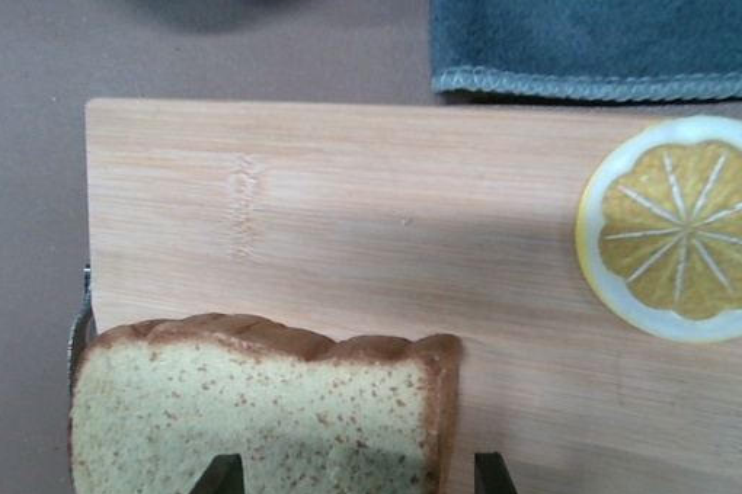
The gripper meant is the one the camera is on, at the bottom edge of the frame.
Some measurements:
How far must the fingertips go to be at the crumb at (264, 471)?
It's 3.9 cm.
